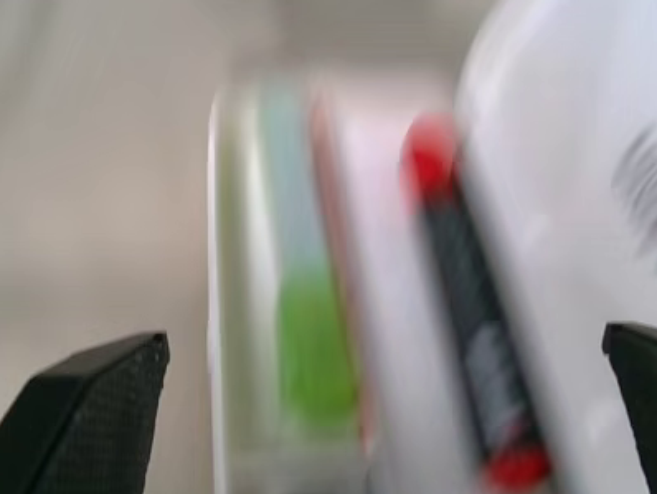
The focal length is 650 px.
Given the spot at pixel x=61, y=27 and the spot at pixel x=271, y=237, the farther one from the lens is the spot at pixel x=61, y=27.
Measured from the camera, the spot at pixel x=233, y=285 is 19.3 centimeters away.
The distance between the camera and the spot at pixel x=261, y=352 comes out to 17.9 centimeters.
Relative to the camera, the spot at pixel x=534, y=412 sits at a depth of 16.3 centimeters.
